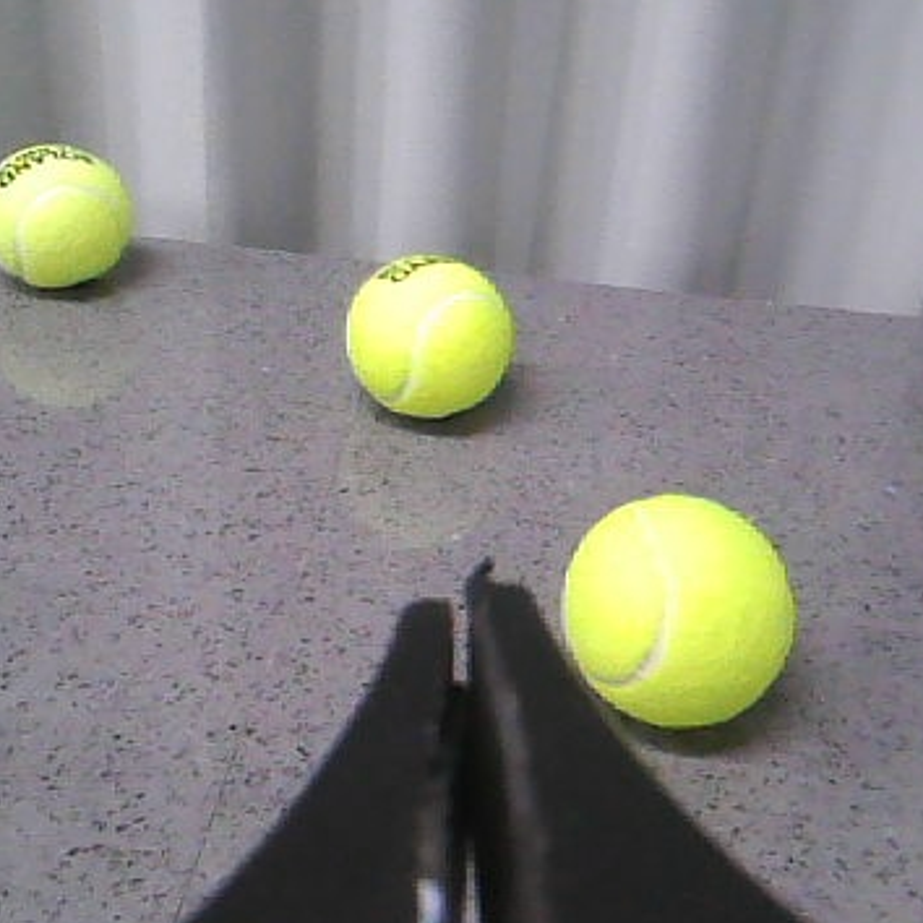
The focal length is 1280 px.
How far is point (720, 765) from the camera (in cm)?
37.2
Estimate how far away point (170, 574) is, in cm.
43.0
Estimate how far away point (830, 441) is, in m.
0.535
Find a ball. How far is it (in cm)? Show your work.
Position in the image: (676, 587)
Endpoints: (679, 496), (679, 726)
Apparent size = 726 - 496 = 230 px
Real size: about 6.4 cm
Distance = focal length * real size / apparent size = 1280 * 6.4 / 230 = 35.6 cm
